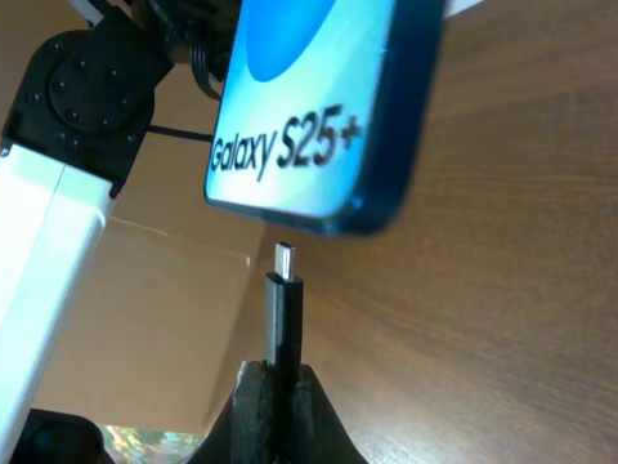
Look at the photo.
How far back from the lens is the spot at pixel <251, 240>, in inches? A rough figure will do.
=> 36 inches
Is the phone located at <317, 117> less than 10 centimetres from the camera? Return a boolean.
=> True
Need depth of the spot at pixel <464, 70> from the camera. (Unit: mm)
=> 525 millimetres
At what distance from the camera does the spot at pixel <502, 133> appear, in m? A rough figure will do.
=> 0.45 metres
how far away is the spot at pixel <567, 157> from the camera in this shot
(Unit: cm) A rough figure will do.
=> 38 centimetres
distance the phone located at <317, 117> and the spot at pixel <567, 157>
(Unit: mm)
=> 388 millimetres
